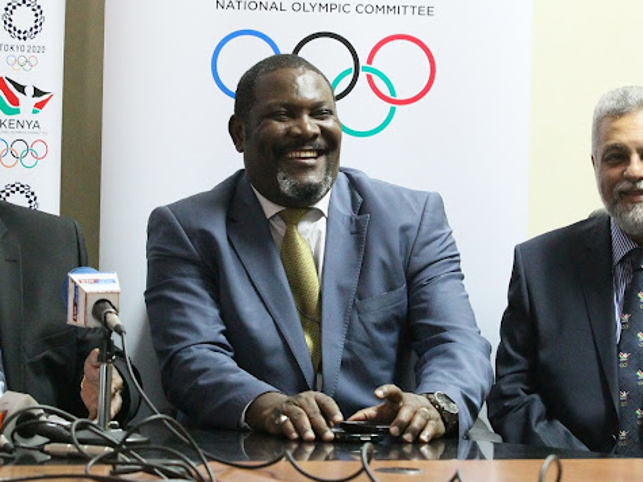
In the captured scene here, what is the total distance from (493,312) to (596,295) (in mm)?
448

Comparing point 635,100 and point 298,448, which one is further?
point 635,100

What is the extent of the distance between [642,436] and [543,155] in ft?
4.81

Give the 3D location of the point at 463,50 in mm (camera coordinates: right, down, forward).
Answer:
(470, -629, 4092)

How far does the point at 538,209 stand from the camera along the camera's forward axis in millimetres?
4763

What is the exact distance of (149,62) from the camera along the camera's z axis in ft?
12.9

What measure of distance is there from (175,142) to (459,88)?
0.96 m

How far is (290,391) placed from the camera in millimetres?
3446

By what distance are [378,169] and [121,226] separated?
87 centimetres

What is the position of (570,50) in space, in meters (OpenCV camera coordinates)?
(0.95, -0.73, 4.75)

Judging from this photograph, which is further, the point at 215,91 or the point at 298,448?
the point at 215,91

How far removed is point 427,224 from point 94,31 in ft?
5.06

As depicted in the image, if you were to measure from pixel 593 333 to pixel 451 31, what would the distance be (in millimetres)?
1117

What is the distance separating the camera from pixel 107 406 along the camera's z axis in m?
2.23

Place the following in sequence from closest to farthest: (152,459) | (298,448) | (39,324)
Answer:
(152,459) → (298,448) → (39,324)

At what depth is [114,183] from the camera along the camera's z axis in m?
3.91

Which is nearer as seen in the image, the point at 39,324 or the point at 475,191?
the point at 39,324

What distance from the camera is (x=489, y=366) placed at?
11.4ft

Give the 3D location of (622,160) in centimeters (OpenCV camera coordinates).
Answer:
(94, -25, 389)

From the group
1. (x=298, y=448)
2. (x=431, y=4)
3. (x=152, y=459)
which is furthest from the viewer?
(x=431, y=4)

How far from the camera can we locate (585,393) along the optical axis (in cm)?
362

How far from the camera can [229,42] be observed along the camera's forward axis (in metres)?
3.99

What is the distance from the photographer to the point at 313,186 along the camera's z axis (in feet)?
11.9
